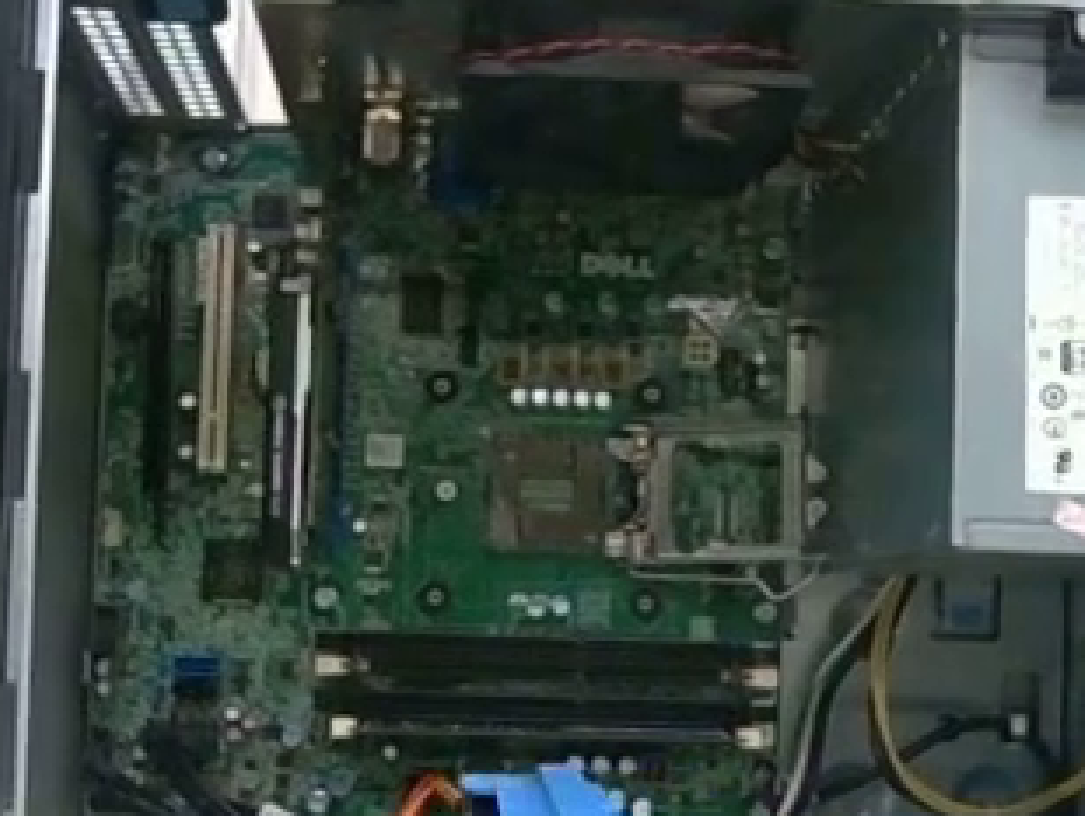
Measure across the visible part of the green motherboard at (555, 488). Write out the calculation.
Real span ≈ 24.5 cm
Edges: (104, 469), (806, 499)
Span in the image = sqrt((806 - 104)^2 + (499 - 469)^2) = 703 px
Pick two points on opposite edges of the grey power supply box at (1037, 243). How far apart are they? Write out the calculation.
Real span ≈ 13.5 cm
Edges: (1037, 43), (1037, 555)
Span in the image = 555 - 43 = 512 px
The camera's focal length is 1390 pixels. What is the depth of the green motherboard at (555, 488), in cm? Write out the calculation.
Distance = focal length * real span / span in the image = 1390 * 24.5 / 703 = 48.4 cm
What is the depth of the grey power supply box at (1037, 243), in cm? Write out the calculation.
Distance = focal length * real span / span in the image = 1390 * 13.5 / 512 = 36.7 cm
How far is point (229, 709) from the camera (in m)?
0.479
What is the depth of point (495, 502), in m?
0.494
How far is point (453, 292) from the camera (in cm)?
49.7
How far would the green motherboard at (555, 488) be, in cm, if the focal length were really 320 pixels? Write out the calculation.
Distance = focal length * real span / span in the image = 320 * 24.5 / 703 = 11.2 cm
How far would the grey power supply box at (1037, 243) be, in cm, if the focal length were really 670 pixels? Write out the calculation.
Distance = focal length * real span / span in the image = 670 * 13.5 / 512 = 17.7 cm
